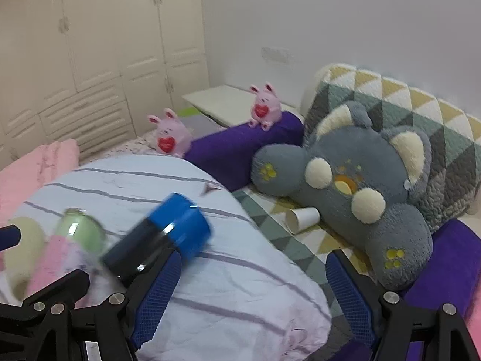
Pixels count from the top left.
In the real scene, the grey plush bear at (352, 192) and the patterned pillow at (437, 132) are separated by 33 centimeters, point to point.
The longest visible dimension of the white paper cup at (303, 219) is 11 centimeters.
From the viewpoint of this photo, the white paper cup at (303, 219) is 64 centimeters away.
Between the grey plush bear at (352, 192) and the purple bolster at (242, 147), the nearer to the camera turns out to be the grey plush bear.
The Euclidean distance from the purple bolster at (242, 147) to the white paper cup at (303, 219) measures 30 centimeters.
